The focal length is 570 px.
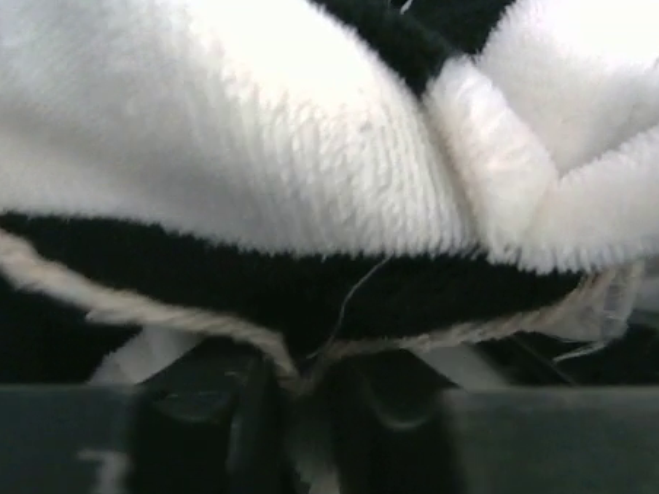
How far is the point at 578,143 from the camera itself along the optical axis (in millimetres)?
81

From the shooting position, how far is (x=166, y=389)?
0.258 feet

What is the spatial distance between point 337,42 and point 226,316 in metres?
0.05

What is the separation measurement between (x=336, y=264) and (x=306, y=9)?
34 millimetres

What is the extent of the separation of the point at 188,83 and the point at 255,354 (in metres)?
0.05

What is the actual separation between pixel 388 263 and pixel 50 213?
50 millimetres

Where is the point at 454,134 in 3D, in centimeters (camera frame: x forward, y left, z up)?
(7.3, -1.6, 1.4)

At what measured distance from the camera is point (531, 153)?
0.08 m

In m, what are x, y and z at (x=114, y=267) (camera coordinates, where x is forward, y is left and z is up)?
(0.086, 0.033, -0.003)

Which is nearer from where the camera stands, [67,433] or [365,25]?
[67,433]

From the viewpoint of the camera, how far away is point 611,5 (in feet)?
0.29

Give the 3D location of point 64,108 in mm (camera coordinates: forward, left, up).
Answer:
(73, 35, 18)

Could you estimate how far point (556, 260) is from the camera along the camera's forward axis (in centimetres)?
7.8

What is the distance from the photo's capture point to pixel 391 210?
0.244ft

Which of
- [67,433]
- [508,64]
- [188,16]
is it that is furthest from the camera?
[508,64]

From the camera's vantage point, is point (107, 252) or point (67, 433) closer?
point (67, 433)

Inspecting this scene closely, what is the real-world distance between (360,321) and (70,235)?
4.6cm

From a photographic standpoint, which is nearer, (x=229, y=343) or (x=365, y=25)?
(x=365, y=25)

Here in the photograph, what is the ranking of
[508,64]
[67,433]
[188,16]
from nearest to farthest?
[67,433]
[188,16]
[508,64]

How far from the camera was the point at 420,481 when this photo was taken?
0.125ft

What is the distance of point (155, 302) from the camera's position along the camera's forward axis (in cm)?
8.9

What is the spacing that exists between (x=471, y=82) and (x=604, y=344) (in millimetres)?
55

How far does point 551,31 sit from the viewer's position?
0.09m
